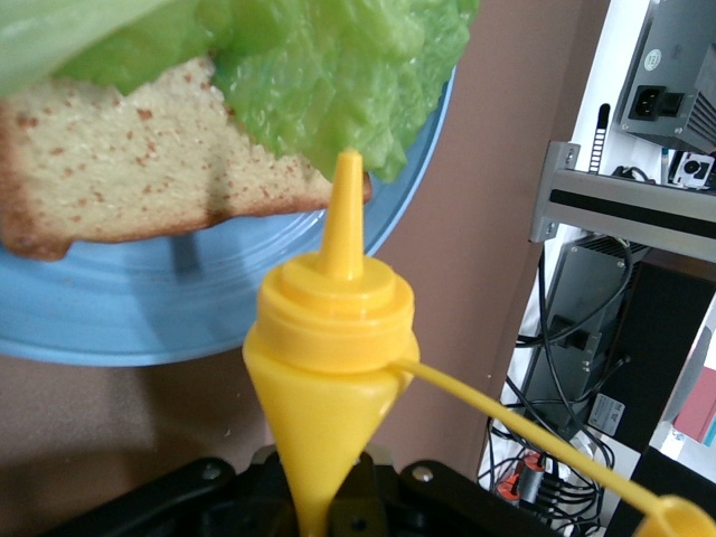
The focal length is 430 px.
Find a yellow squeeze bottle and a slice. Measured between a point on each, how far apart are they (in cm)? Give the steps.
Yellow squeeze bottle: pixel (333, 319), depth ≈ 9.0 cm
Slice: pixel (103, 167), depth ≈ 10.1 cm
Offset in the image plane ≈ 6.5 cm
Depth offset = 10.1 − 9.0 = 1.1 cm
Straight-line distance = √(offset in the image plane² + depth offset²) = √(6.5² + 1.1²) = 6.6 cm
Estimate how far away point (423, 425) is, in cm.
32.6
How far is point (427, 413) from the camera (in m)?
0.324
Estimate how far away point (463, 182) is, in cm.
25.6
